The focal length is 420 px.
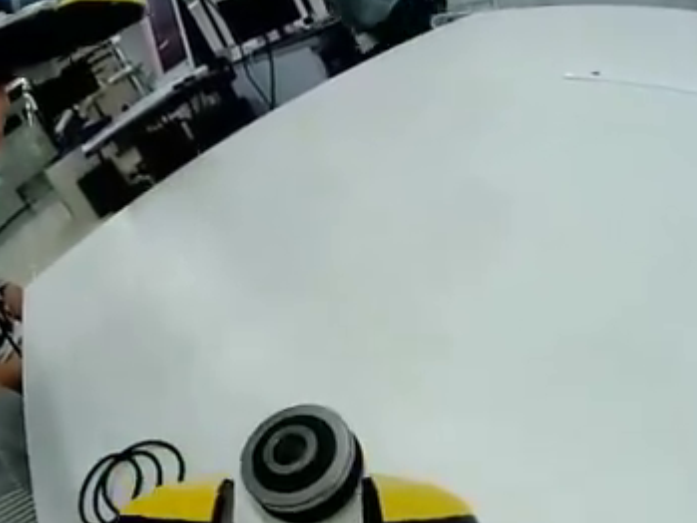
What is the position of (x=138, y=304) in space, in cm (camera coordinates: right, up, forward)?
(-15.9, -3.2, 29.4)

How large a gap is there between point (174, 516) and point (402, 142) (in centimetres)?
34.0

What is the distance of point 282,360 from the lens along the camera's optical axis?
0.20m

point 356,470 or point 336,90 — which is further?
point 336,90

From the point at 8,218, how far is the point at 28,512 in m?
5.53

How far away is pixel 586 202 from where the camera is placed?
214mm

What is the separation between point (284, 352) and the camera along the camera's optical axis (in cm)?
20.1

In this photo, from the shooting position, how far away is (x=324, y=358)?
0.19 metres

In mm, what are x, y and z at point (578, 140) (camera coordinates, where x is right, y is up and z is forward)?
(172, 88, 270)

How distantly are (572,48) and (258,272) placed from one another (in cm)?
51.5

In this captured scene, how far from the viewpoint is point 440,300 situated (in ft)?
0.64

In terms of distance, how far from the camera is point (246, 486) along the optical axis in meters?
0.13

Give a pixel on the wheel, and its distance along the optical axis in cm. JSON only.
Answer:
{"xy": [304, 464], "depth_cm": 12.5}

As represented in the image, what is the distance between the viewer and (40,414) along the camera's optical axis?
220mm

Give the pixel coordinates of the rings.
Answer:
(140, 486)

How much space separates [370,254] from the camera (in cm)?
24.4

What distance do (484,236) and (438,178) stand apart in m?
0.08

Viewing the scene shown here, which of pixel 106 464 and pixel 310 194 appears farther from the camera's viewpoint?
pixel 310 194

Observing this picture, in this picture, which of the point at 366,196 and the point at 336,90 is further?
the point at 336,90
